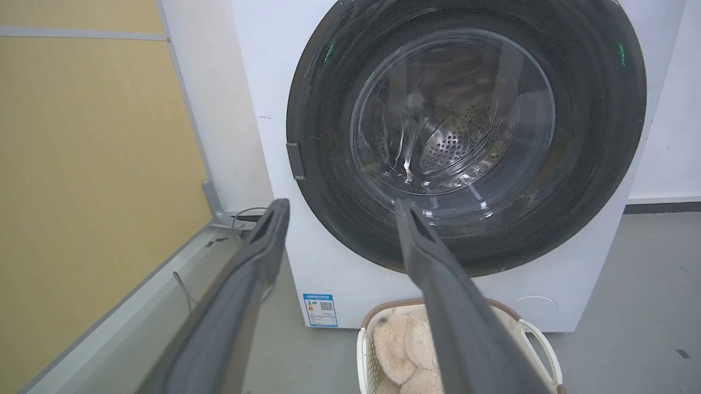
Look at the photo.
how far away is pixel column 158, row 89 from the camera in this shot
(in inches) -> Approx. 33.5 inches.
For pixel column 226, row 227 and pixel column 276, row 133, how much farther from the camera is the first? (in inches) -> Approx. 27.7 inches.
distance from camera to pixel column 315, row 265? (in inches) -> Approx. 22.1 inches.
